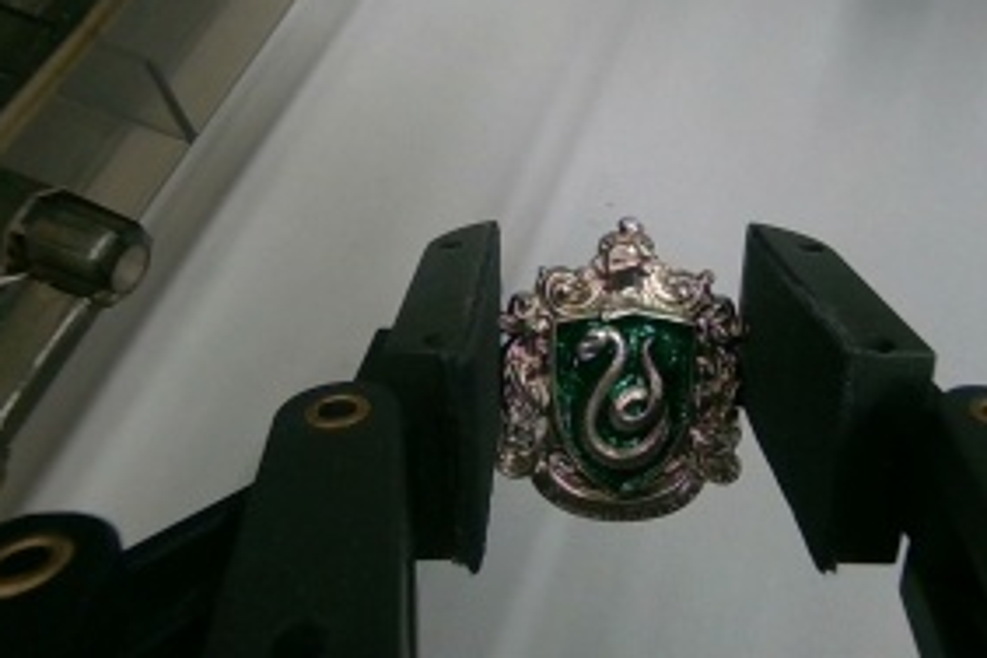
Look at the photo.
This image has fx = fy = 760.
Width-wise, the crest badge comes in at 27 mm.
Looking through the camera, the crest badge is about 84 mm away.
